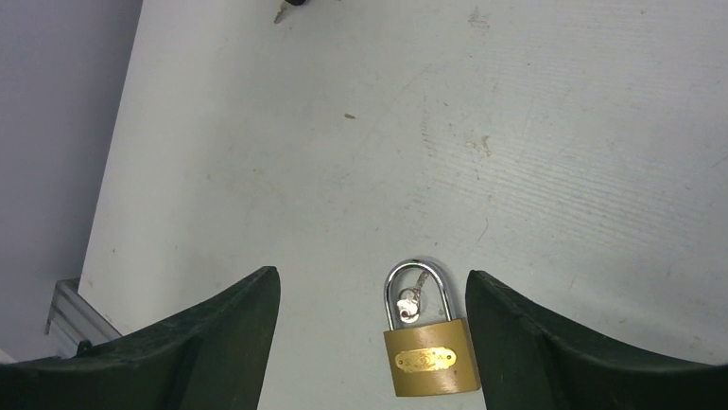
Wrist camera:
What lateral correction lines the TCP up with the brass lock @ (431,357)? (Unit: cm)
Right by 4.0 centimeters.
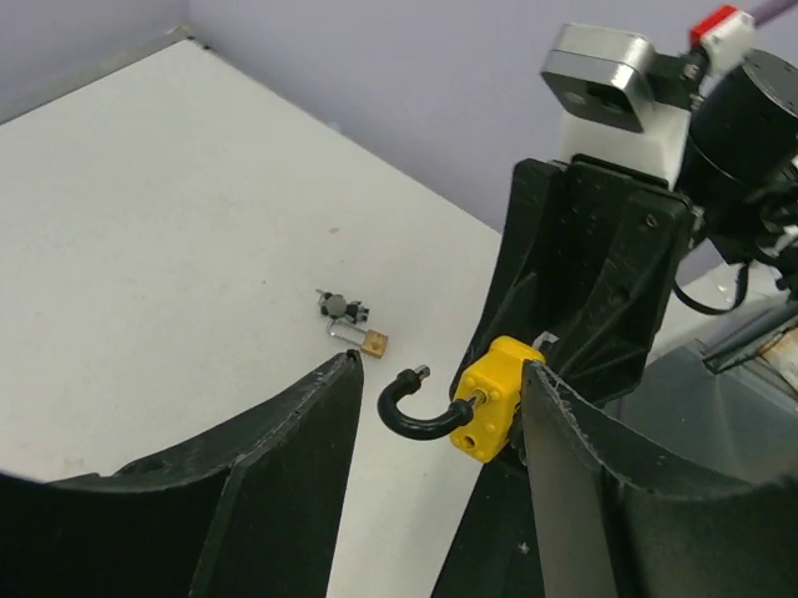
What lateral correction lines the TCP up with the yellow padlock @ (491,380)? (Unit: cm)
Right by 1.9 centimeters.
